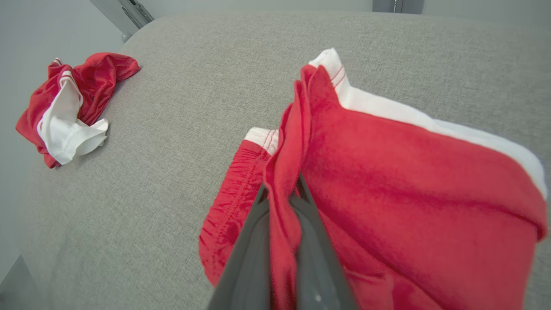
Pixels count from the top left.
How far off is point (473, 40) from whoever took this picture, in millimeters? 187
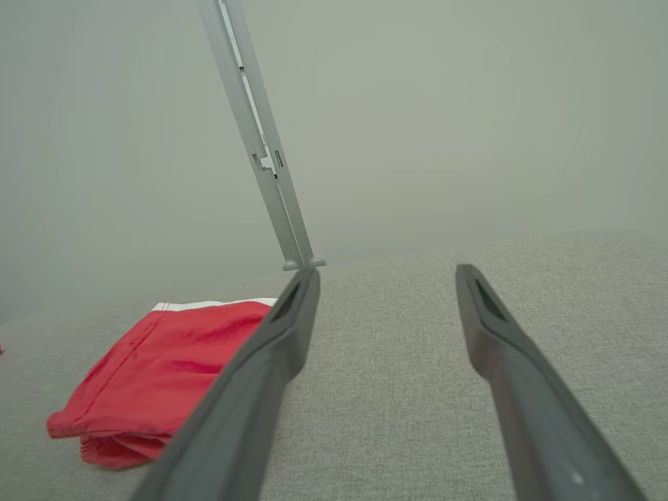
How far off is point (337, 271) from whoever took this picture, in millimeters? 483
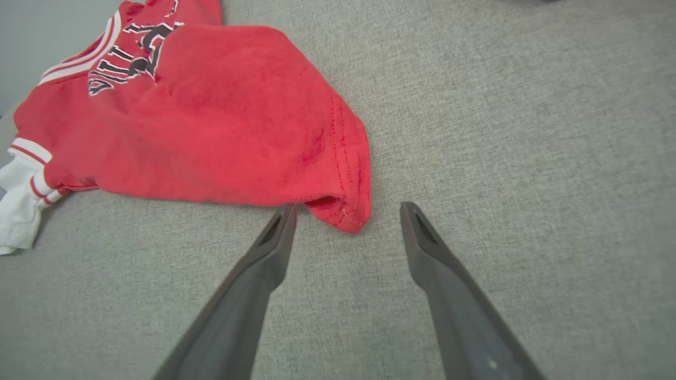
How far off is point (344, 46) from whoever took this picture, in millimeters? 174
